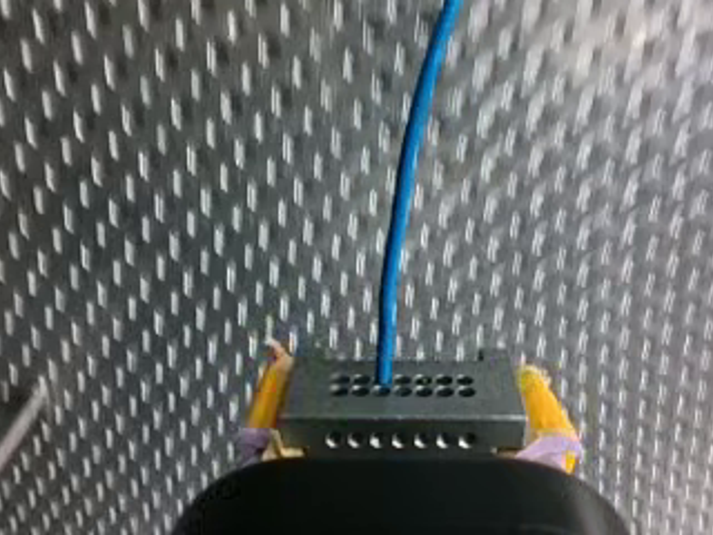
### Judge whether the perforated table at 698,224 lies more than 10 centimeters away from the camera.
Yep.

### Please compute the straight-line distance between the perforated table at 698,224 and the surface at 687,259. Give it in centimeters. Just the number.
1.7

### camera to the surface at 348,351 distance pls
Give it in centimeters. Just the number.
31.6

